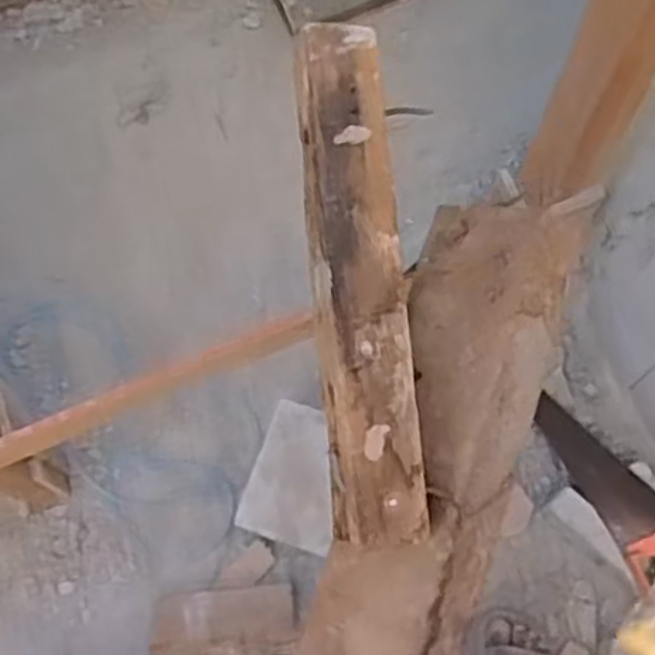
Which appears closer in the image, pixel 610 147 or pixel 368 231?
pixel 368 231

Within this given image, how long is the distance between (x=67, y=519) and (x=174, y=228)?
1.718ft

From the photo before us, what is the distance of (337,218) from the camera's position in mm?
410

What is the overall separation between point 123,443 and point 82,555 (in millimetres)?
175

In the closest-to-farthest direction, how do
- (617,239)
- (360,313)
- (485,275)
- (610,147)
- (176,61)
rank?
1. (360,313)
2. (485,275)
3. (610,147)
4. (617,239)
5. (176,61)

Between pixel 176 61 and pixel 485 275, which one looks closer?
pixel 485 275

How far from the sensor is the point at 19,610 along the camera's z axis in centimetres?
138.1

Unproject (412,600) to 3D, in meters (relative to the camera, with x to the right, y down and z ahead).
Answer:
(0.041, 0.130, 0.439)

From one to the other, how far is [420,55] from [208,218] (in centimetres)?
53.1

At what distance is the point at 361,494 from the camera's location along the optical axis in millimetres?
407

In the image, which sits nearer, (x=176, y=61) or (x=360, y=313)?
(x=360, y=313)

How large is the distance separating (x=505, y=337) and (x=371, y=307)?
0.078 m

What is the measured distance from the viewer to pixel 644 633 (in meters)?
0.285

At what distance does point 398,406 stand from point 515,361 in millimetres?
75

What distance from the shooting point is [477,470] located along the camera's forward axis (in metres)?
0.442

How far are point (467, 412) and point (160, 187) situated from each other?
1.271 meters

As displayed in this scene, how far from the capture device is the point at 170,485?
1451 mm

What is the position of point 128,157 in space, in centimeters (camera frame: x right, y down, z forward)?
(-36.0, -30.8, 164.6)

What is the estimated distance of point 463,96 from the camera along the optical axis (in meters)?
1.780

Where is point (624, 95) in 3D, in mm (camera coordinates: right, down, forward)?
(333, -260, 995)

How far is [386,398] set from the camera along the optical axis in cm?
41.3

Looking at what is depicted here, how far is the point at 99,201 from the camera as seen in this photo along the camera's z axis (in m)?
1.620

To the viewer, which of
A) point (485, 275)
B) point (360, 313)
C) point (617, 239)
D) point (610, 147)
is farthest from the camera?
point (617, 239)
